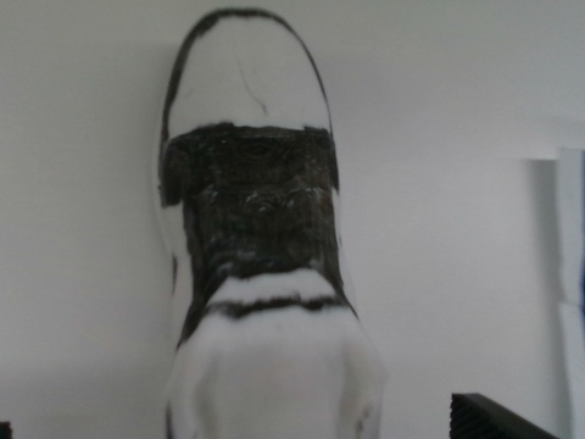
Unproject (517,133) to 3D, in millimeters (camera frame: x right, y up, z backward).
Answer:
(71, 27, -178)

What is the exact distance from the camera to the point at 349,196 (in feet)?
0.557

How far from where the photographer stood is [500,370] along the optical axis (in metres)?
0.168

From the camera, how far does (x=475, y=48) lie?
179 mm

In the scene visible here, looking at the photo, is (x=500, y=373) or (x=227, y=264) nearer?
(x=227, y=264)

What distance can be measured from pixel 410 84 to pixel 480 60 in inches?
0.97

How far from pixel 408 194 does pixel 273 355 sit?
74 mm

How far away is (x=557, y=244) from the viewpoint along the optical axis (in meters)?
0.174

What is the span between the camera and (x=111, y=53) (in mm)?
165

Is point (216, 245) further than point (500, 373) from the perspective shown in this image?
No

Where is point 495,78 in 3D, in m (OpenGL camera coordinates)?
(0.065, 0.045, -0.179)

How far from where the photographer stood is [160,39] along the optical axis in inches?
6.54

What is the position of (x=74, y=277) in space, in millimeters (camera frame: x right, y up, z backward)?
(-62, -17, -156)

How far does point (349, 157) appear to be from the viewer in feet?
0.560

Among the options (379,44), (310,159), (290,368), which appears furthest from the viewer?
(379,44)

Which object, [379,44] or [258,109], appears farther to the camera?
[379,44]

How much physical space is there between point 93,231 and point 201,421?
0.067 meters

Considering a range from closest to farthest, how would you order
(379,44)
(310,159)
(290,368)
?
1. (290,368)
2. (310,159)
3. (379,44)

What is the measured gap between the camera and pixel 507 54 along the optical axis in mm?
180

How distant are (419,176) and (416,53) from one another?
0.040 m

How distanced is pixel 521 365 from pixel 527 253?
3.4 cm

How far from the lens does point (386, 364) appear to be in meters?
0.167

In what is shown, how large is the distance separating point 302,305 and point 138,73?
0.288 ft
